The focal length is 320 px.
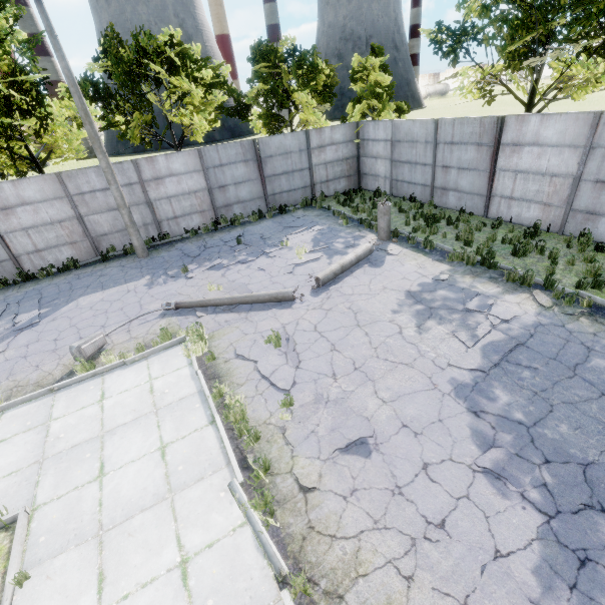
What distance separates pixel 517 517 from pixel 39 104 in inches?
776

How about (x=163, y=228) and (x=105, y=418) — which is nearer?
(x=105, y=418)

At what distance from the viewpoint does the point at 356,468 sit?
4.99m

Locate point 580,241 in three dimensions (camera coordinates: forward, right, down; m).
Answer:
(10.23, 8.93, -1.95)

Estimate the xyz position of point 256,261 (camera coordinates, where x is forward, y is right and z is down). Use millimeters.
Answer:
(12413, -1755, -1566)

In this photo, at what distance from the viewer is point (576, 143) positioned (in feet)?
32.9

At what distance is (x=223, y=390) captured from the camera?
21.9 feet

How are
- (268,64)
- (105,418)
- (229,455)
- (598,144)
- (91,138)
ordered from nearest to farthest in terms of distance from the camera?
1. (229,455)
2. (105,418)
3. (598,144)
4. (91,138)
5. (268,64)

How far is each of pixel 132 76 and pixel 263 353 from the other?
1936cm

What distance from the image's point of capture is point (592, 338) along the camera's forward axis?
677cm

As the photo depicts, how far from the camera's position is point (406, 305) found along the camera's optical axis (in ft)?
28.5

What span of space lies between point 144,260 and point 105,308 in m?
3.87

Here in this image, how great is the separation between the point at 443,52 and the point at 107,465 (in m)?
18.8

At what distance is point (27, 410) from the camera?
7002mm

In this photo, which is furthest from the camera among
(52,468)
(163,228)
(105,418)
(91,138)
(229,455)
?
(163,228)

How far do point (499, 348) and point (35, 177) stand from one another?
55.8ft

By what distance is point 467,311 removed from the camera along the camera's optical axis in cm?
811

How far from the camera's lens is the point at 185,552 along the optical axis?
4298 millimetres

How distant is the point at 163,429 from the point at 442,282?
8.11 metres

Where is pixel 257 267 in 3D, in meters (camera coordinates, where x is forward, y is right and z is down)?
(11.74, -1.62, -1.26)

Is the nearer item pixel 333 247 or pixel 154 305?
pixel 154 305

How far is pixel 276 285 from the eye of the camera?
34.5 ft

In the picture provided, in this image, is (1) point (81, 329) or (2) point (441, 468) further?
(1) point (81, 329)
